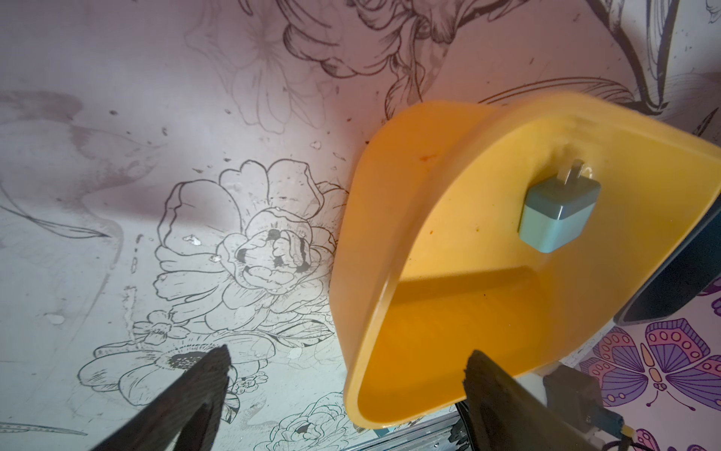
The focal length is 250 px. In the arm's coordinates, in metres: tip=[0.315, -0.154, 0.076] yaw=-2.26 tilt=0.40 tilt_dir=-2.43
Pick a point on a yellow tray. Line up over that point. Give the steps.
Yellow tray: pixel (441, 287)
Where the gripper would land: (348, 362)
Error right in the image ~ 0.107 m
Error up in the image ~ -0.058 m (as if seen from straight overhead; perspective puts the point's pixel above the landing spot)
Image right, in the arm's axes = (cos(yaw), sin(yaw)) = (cos(-2.26), sin(-2.26)) = (-0.636, -0.772)
Image up, in the arm's axes = (-sin(yaw), cos(yaw)) = (0.772, -0.636)
Move = error right * image right + error up * image up = 0.107 * (-0.636, -0.772) + (-0.058) * (0.772, -0.636) = (-0.113, -0.046) m
Target = tip + move = (0.315, -0.154) + (-0.113, -0.046) = (0.202, -0.200) m
Length of the move = sqrt((-0.113)**2 + (-0.046)**2) = 0.122 m
Lined up already (within 0.02 m)? 0.122 >= 0.02, so no
